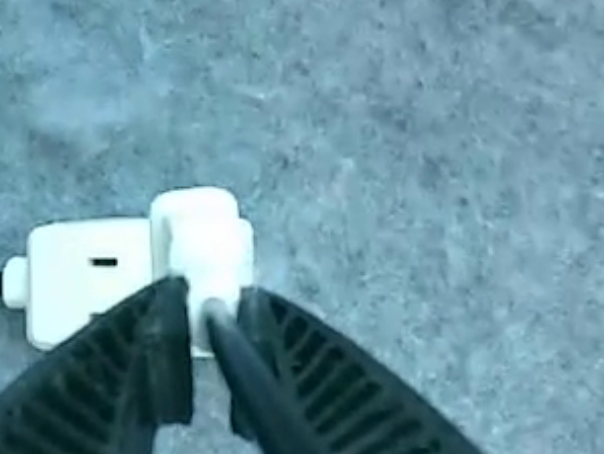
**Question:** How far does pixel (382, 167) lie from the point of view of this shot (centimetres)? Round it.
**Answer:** approximately 22 centimetres

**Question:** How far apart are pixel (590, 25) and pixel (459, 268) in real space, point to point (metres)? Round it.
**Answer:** approximately 0.06 metres

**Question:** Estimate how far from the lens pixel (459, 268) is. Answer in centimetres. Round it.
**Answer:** approximately 22 centimetres

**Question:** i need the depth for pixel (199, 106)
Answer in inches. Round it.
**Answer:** approximately 9 inches

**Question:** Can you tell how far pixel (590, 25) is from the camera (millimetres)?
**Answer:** approximately 213 millimetres

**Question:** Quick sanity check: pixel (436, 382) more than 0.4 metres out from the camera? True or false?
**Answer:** false

